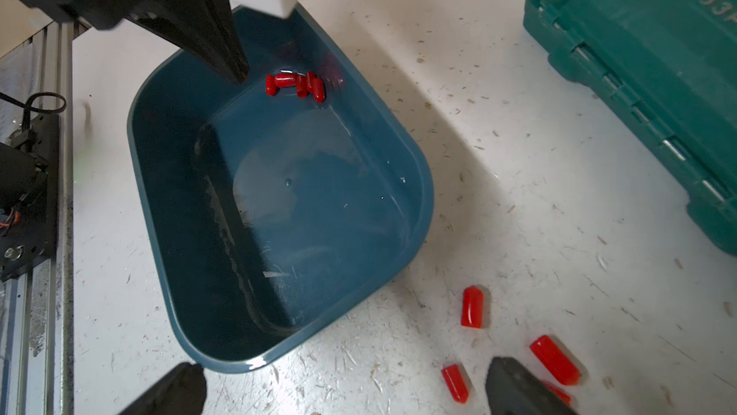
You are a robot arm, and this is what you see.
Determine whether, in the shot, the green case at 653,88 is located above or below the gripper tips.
Above.
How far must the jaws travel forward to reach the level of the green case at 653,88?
4.5 in.
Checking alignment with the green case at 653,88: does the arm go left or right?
Right.
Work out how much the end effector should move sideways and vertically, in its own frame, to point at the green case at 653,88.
6.8 in right and 2.8 in up.
